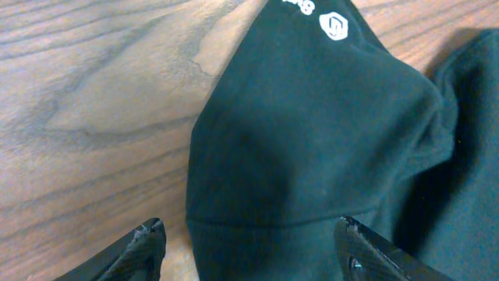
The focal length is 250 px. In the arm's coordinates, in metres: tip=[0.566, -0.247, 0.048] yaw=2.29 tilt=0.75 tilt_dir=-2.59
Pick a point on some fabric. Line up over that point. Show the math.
Fabric: pixel (333, 137)
Where the gripper would land: (236, 225)
Error right in the image: about 0.057 m
Error up in the image: about 0.051 m
Image right, in the arm's axes = (cos(yaw), sin(yaw)) = (cos(2.29), sin(2.29)) = (-0.659, 0.752)
Image up, in the arm's axes = (-sin(yaw), cos(yaw)) = (-0.752, -0.659)
Move = error right * image right + error up * image up = 0.057 * (-0.659, 0.752) + 0.051 * (-0.752, -0.659) = (-0.076, 0.009) m
Target = tip + move = (0.566, -0.247) + (-0.076, 0.009) = (0.490, -0.238) m
Length of the move = sqrt((-0.076)^2 + 0.009^2) = 0.077 m
Lined up already (within 0.02 m)? 0.077 >= 0.02, so no
